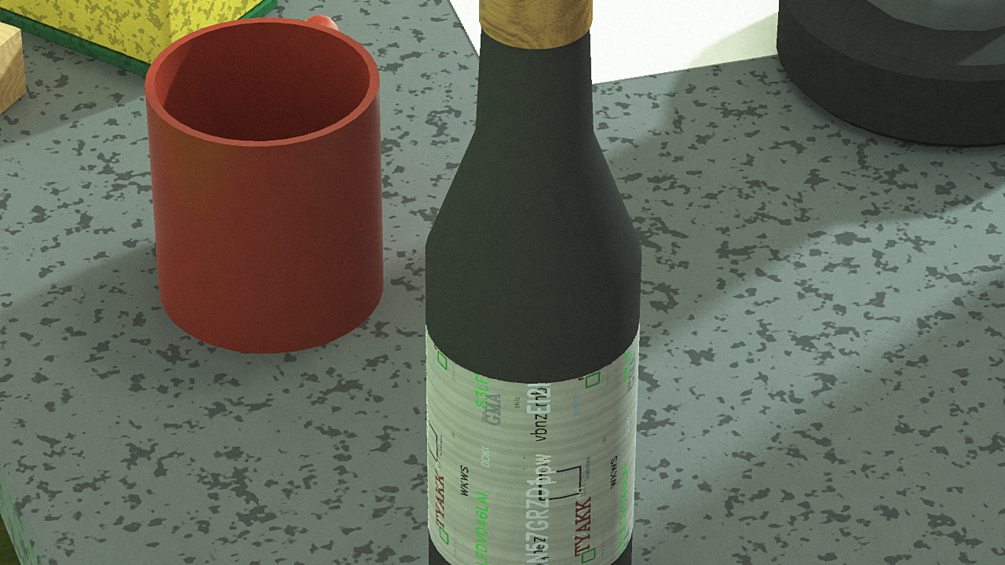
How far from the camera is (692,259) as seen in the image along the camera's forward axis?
119.5cm

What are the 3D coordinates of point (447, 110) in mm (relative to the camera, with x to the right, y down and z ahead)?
(-20, -63, 1268)

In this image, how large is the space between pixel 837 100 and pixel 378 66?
0.560 ft

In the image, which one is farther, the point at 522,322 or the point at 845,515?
the point at 845,515

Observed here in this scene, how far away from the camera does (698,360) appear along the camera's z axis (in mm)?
1150

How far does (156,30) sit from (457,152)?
120mm

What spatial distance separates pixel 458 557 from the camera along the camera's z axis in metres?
1.003

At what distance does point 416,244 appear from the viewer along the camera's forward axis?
1202 mm

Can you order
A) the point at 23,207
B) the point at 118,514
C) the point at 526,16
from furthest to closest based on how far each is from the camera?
the point at 23,207 > the point at 118,514 > the point at 526,16

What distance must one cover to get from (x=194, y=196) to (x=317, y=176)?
1.61 inches

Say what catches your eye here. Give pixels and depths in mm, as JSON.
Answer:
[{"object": "mug", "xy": [269, 205], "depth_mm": 1116}]

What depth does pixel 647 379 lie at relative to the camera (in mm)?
1142

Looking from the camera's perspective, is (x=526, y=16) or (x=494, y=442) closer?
(x=526, y=16)

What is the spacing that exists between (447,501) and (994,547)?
18.7 cm

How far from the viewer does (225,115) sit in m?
1.179

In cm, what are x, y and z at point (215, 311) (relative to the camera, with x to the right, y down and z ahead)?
(-9.4, 1.0, 114.6)

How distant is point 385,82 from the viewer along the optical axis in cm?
128.2

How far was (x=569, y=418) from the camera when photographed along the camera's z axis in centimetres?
96.4
